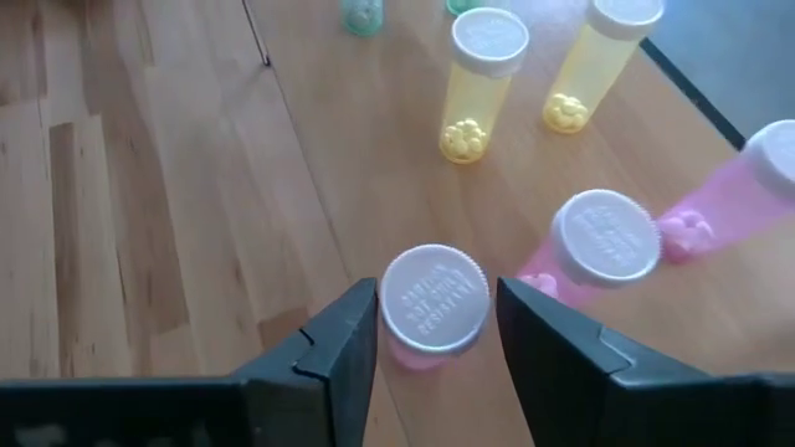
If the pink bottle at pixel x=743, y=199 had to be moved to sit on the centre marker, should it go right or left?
Left
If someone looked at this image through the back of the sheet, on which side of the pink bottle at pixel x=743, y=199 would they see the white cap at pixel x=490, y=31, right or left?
Right
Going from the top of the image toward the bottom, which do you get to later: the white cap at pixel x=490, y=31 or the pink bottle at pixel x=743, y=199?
The pink bottle
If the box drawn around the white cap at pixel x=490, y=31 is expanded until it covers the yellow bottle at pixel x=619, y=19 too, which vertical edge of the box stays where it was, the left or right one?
Left
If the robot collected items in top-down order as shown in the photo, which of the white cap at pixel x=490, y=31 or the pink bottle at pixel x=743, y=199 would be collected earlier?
The white cap
